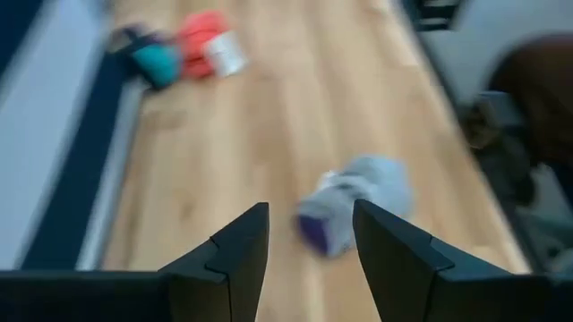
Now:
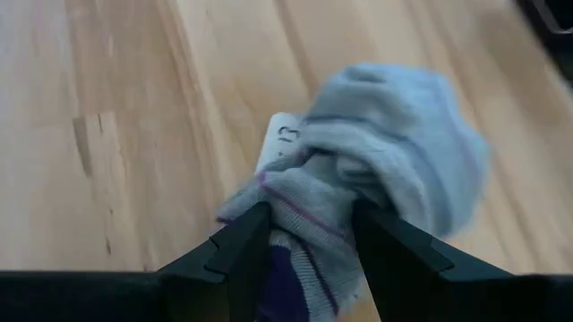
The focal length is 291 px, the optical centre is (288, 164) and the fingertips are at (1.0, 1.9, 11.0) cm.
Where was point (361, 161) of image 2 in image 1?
[361, 191]
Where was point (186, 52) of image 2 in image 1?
[292, 141]
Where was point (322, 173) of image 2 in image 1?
[342, 196]
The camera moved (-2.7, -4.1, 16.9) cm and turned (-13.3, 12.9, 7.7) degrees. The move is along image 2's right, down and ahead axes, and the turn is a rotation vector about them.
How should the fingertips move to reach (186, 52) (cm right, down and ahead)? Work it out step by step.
Same point in image 1: (292, 141)
Lens distortion: small
With the camera's turn undone = (292, 141) rotated by (13.3, -12.9, -7.7) degrees = (216, 73)
Disparity in x = 216 - 186 = 30 px
Pixels from centre = 216 - 288 = -72 px
Depth = (focal length · move right - pixels from centre · move ahead) / disparity = (291 · (-2.7) - (-72) · 16.9) / 30 = (-785.7 - (-1216.8)) / 30 = 431.1 / 30 = 14.4 cm
Right of the camera = (x - centre x) · depth / focal length = (186 - 288) · 14.4 / 291 = -5.0 cm
Down from the camera = (y - centre y) · depth / focal length = (52 - 164) · 14.4 / 291 = -5.5 cm
Offset = (right, down, depth) - fingertips = (-5.0, -5.5, 14.4) - (1.0, 1.9, 11.0) = (-6.0, -7.4, 3.4) cm
If I closed now, would that point be between the fingertips? no
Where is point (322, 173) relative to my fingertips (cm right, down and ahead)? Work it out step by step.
Same point in image 1: (342, 196)
Lens distortion: small
With the camera's turn undone = (342, 196) rotated by (13.3, -12.9, -7.7) degrees = (275, 125)
Disparity in y = 125 - 173 = -48 px
Pixels from centre = 125 - 164 = -39 px
Depth = (focal length · move down - pixels from centre · move ahead) / disparity = (291 · (-4.1) - (-39) · 16.9) / (-48) = (-1193.1 - (-659.1)) / (-48) = -534 / (-48) = 11.1 cm
Right of the camera = (x - centre x) · depth / focal length = (322 - 288) · 11.1 / 291 = 1.3 cm
Down from the camera = (y - centre y) · depth / focal length = (173 - 164) · 11.1 / 291 = 0.3 cm
Offset = (right, down, depth) - fingertips = (1.3, 0.3, 11.1) - (1.0, 1.9, 11.0) = (0.3, -1.6, 0.1) cm
If I closed now, would that point be between the fingertips? maybe
